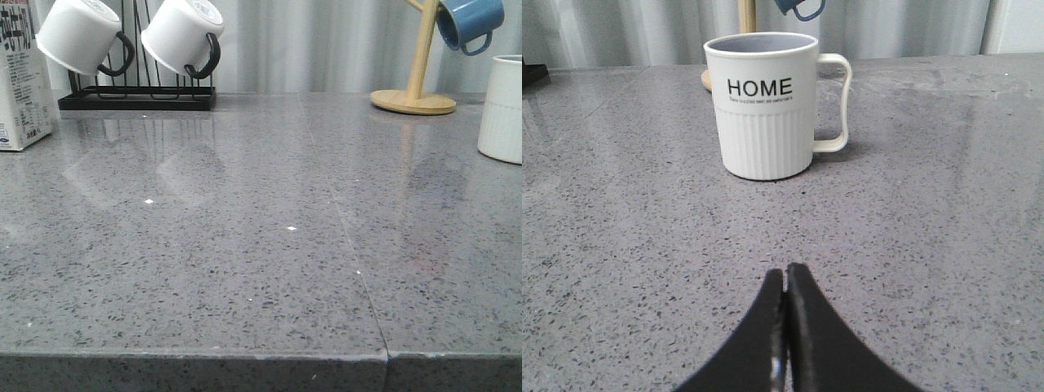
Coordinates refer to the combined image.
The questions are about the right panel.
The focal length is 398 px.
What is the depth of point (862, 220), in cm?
25.4
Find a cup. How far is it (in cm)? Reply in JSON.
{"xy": [767, 107], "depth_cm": 27.5}
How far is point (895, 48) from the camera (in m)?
0.675
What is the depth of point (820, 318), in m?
0.085
